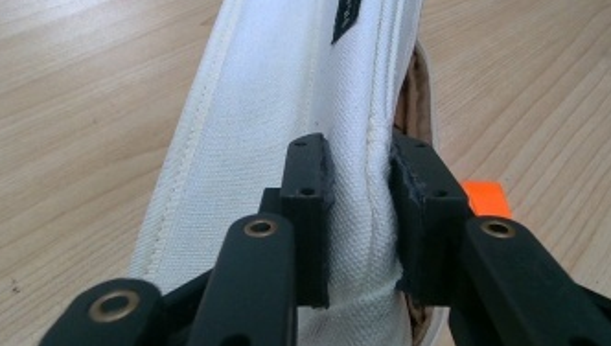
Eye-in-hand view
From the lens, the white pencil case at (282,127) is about 0.188 m away.
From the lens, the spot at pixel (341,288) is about 0.092 m away.
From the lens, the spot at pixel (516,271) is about 0.061 m away.
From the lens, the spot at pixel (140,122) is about 0.196 m away.
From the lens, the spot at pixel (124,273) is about 0.159 m away.
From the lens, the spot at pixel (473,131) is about 0.216 m away.
